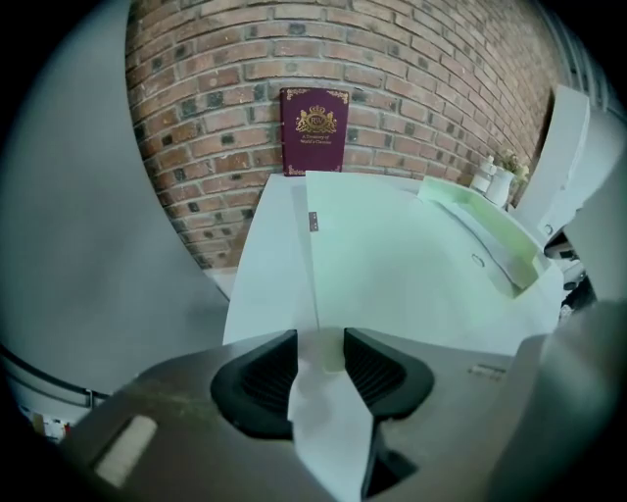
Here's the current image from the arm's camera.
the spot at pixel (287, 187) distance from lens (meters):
0.315
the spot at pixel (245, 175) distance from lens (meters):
0.377
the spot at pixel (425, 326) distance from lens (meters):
0.123
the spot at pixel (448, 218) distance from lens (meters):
0.255
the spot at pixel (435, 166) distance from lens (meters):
0.430
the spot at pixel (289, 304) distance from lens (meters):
0.128
